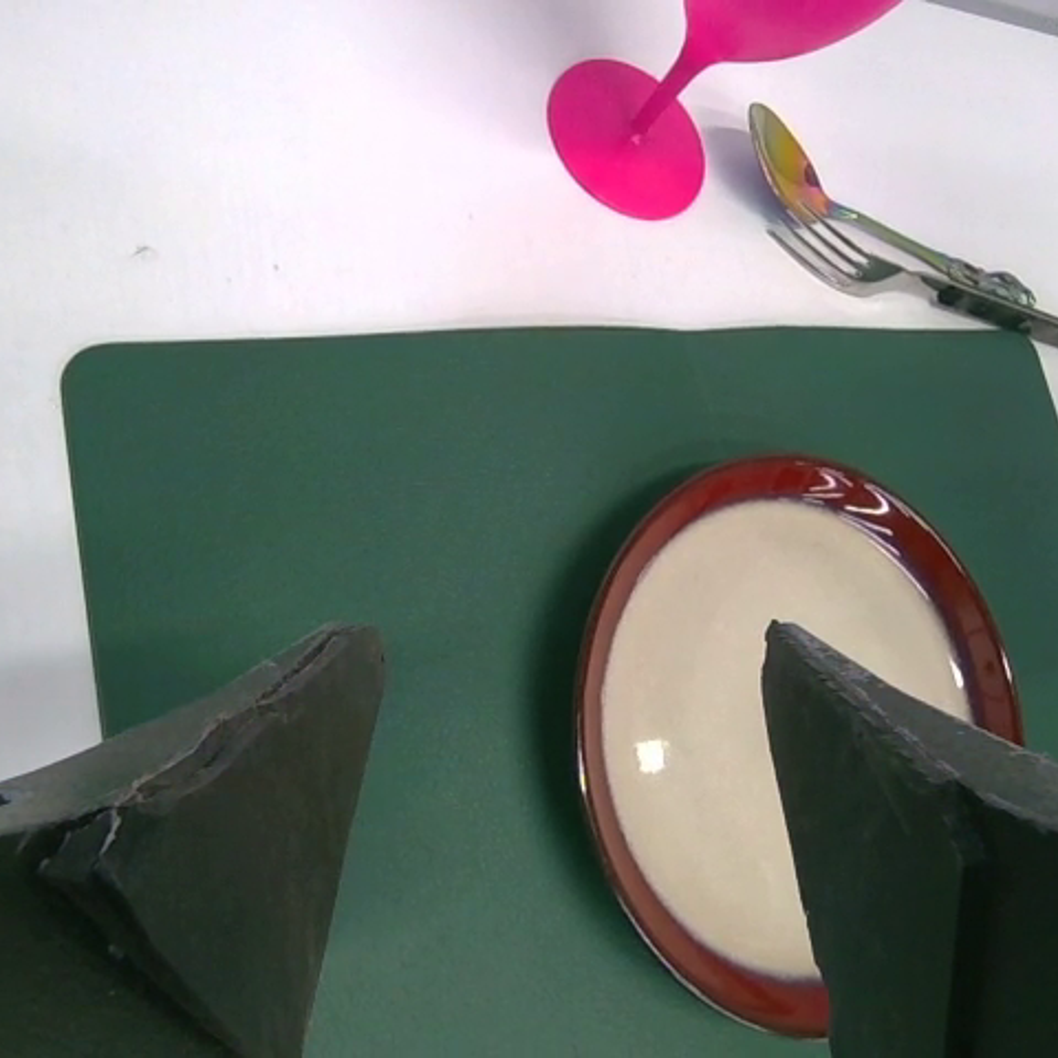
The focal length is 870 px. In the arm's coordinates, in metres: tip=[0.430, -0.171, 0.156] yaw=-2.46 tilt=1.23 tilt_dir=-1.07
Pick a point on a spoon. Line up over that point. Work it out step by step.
Spoon: pixel (792, 175)
Going straight down, the gripper lands at: (377, 714)
Error right in the picture ≈ 0.160 m
Error up in the picture ≈ 0.242 m
Picture right, in the arm's axes = (cos(yaw), sin(yaw)) = (cos(-2.46), sin(-2.46)) = (-0.777, -0.630)
Picture up, in the arm's axes = (-sin(yaw), cos(yaw)) = (0.630, -0.777)
Move = error right × picture right + error up × picture up = 0.160 × (-0.777, -0.630) + 0.242 × (0.630, -0.777) = (0.028, -0.289) m
Target = tip + move = (0.430, -0.171) + (0.028, -0.289) = (0.458, -0.460) m
Length of the move = √(0.028² + (-0.289)²) = 0.290 m
Lined up before moving (within 0.02 m)? 0.290 ≥ 0.02, so no
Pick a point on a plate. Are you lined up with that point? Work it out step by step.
Plate: pixel (776, 538)
Going straight down, the gripper lands at: (377, 714)
Error right in the picture ≈ 0.147 m
Error up in the picture ≈ 0.074 m
Picture right, in the arm's axes = (cos(yaw), sin(yaw)) = (cos(-2.46), sin(-2.46)) = (-0.777, -0.630)
Picture up, in the arm's axes = (-sin(yaw), cos(yaw)) = (0.630, -0.777)
Move = error right × picture right + error up × picture up = 0.147 × (-0.777, -0.630) + 0.074 × (0.630, -0.777) = (-0.068, -0.150) m
Target = tip + move = (0.430, -0.171) + (-0.068, -0.150) = (0.362, -0.321) m
Length of the move = √((-0.068)² + (-0.150)²) = 0.165 m
Lined up (within 0.02 m)? 0.165 ≥ 0.02, so no
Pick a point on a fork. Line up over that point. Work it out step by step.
Fork: pixel (807, 236)
Going straight down, the gripper lands at: (377, 714)
Error right in the picture ≈ 0.181 m
Error up in the picture ≈ 0.226 m
Picture right, in the arm's axes = (cos(yaw), sin(yaw)) = (cos(-2.46), sin(-2.46)) = (-0.777, -0.630)
Picture up, in the arm's axes = (-sin(yaw), cos(yaw)) = (0.630, -0.777)
Move = error right × picture right + error up × picture up = 0.181 × (-0.777, -0.630) + 0.226 × (0.630, -0.777) = (0.002, -0.290) m
Target = tip + move = (0.430, -0.171) + (0.002, -0.290) = (0.432, -0.461) m
Length of the move = √(0.002² + (-0.290)²) = 0.290 m
Lined up before moving (within 0.02 m)? 0.290 ≥ 0.02, so no
